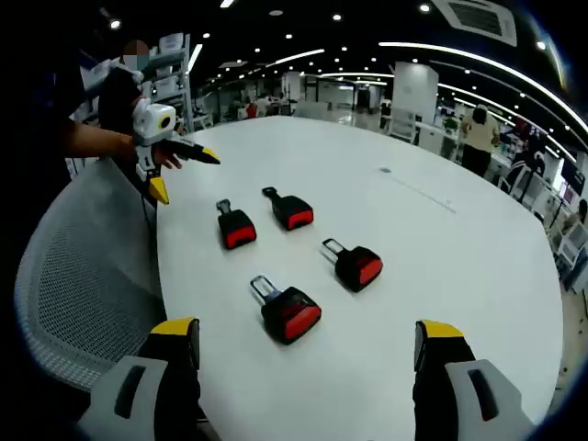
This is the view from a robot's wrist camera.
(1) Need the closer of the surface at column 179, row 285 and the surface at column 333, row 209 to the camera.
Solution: The closer one is the surface at column 179, row 285.
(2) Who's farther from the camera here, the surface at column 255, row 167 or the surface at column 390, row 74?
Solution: My answer is the surface at column 390, row 74.
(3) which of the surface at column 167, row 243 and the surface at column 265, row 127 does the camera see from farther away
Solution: Looks like the surface at column 265, row 127.
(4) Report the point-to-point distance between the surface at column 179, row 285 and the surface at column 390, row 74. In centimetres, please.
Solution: About 681.5 centimeters apart.
